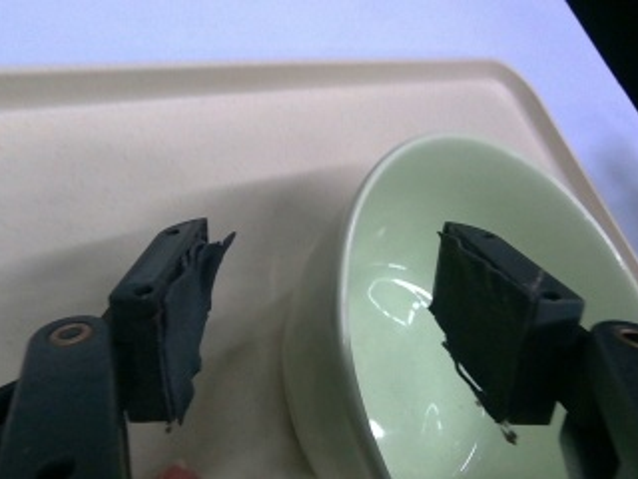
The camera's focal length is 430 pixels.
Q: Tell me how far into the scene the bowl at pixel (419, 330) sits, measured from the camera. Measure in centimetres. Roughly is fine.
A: Around 18 centimetres.
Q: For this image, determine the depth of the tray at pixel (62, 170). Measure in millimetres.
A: The camera is 127 millimetres from the tray at pixel (62, 170).
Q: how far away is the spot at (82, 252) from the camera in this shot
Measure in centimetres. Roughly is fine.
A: Roughly 12 centimetres.
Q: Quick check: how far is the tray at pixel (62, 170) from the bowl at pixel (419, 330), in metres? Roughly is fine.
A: My estimate is 0.14 metres.
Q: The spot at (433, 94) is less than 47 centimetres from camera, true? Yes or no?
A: yes
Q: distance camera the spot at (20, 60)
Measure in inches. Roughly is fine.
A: About 5 inches from the camera.
